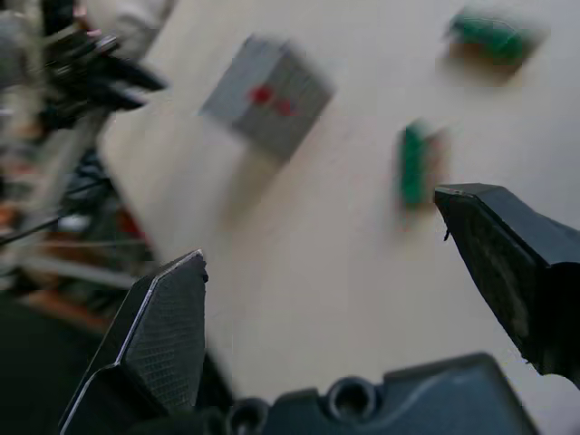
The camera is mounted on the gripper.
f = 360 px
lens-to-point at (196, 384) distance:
80 millimetres
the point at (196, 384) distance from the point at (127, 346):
23 millimetres
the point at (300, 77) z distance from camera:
271 millimetres
